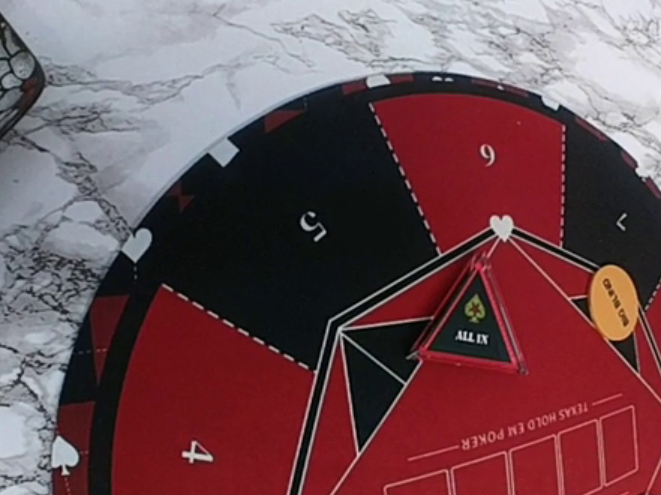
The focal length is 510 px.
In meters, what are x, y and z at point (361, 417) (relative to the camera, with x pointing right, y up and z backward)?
(0.014, -0.078, -0.224)

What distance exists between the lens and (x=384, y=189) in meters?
0.254

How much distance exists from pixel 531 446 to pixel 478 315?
0.269ft

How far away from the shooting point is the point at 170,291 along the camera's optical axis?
0.692ft

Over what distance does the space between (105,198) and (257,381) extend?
106 millimetres

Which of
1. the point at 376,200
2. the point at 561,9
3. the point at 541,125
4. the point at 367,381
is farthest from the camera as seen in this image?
the point at 561,9

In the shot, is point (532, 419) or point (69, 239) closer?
point (69, 239)

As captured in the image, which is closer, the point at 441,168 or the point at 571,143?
the point at 441,168

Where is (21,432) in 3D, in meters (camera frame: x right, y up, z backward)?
(-0.133, -0.074, -0.179)

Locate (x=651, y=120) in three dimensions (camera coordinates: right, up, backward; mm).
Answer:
(263, 113, -355)

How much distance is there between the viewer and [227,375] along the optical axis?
0.690ft

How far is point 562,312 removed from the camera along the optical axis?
10.79 inches

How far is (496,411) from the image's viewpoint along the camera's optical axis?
246 mm

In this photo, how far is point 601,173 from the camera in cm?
31.3

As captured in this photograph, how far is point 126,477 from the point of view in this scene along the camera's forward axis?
0.612ft

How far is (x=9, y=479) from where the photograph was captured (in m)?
0.172

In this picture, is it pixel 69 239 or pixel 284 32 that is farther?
pixel 284 32

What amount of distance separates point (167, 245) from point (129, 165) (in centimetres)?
4.2

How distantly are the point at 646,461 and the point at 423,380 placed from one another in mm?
190

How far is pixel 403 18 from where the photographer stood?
0.289m

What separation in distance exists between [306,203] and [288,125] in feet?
0.135

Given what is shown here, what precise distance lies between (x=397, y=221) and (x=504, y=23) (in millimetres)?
181

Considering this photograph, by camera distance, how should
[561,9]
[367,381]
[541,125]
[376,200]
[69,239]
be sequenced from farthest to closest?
[561,9] > [541,125] > [376,200] > [367,381] > [69,239]
